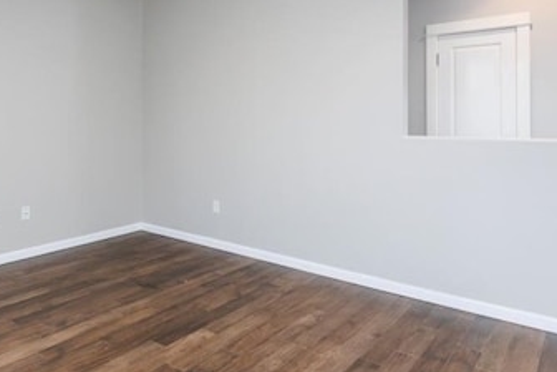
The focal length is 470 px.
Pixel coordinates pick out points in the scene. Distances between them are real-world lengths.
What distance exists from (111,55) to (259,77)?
1753 millimetres

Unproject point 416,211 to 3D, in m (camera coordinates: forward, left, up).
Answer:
(3.59, -1.00, -0.16)

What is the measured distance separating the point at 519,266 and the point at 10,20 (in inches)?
176

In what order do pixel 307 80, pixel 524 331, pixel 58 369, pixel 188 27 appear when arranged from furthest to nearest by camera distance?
pixel 188 27, pixel 307 80, pixel 524 331, pixel 58 369

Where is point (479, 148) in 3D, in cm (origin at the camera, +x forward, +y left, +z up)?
(329, -135, 27)

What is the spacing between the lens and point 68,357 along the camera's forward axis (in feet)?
8.69

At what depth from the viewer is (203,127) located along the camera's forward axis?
15.6 ft

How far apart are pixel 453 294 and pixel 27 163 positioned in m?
3.74

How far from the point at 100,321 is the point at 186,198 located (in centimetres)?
206

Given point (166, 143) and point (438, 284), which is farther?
point (166, 143)

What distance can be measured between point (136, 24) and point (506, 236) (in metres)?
4.17

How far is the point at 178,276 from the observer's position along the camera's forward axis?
3.96 meters

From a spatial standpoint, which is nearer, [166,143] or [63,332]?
[63,332]

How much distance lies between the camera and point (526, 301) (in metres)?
3.27

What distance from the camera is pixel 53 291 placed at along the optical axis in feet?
11.7

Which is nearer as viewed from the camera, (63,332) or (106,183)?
(63,332)

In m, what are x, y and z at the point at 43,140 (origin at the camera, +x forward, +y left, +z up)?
(4.31, 2.26, 0.44)

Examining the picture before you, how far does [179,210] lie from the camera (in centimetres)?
509

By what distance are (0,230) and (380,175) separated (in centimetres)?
331

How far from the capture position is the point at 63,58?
4361 millimetres

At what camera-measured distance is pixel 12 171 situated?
410 centimetres

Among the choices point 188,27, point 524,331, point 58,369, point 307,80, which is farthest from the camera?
point 188,27

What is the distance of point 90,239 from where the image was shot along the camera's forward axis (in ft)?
15.9
